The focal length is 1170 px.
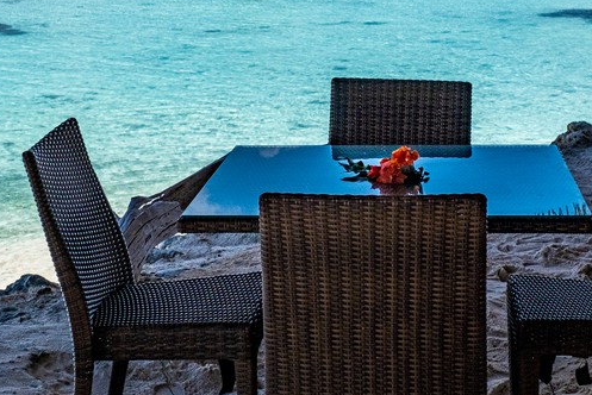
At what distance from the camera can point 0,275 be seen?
6356 millimetres

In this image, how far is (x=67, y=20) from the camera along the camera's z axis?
17040 mm

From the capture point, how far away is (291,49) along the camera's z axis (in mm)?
14506

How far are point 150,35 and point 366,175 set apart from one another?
13.1 m

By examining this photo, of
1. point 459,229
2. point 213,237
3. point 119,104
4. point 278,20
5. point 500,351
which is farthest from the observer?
point 278,20

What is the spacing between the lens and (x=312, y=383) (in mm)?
2154

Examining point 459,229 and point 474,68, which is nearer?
point 459,229

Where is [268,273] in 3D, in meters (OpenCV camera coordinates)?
(-0.05, 0.13, 2.07)

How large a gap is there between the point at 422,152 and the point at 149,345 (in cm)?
104

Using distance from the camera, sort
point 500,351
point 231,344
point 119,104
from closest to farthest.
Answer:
point 231,344 → point 500,351 → point 119,104

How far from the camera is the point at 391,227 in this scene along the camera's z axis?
2.00 m

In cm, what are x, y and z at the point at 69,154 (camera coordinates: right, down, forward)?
(-53, -10, 275)

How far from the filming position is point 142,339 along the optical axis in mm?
2527

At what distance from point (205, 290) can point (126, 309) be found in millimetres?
225

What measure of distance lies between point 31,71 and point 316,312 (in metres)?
11.7

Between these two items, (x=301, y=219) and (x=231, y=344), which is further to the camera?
(x=231, y=344)

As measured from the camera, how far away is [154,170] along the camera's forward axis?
28.4 ft

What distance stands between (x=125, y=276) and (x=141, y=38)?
12.9 meters

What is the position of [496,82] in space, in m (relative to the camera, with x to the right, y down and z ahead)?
(2.13, -1.22, 12.40)

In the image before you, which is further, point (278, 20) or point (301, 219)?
point (278, 20)

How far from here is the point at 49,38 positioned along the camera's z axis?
15.5 meters

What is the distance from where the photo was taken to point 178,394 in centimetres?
318

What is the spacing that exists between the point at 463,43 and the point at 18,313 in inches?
460
